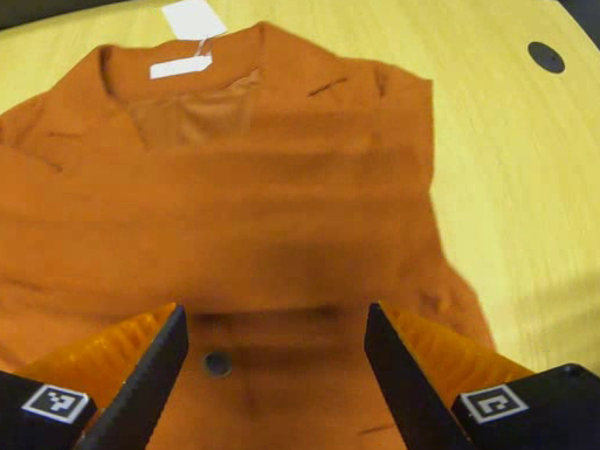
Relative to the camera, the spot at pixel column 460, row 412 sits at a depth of 77 mm.
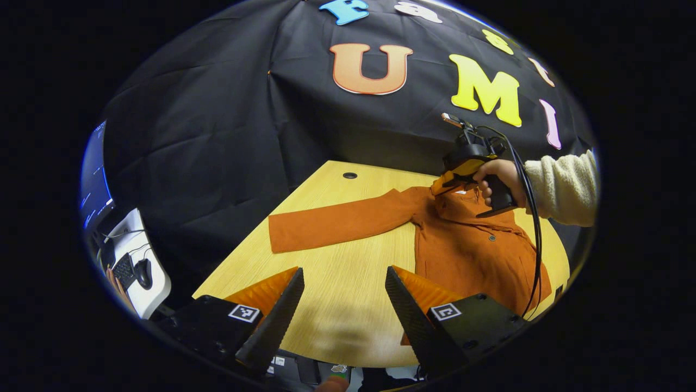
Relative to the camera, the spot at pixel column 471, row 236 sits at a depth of 350 mm.
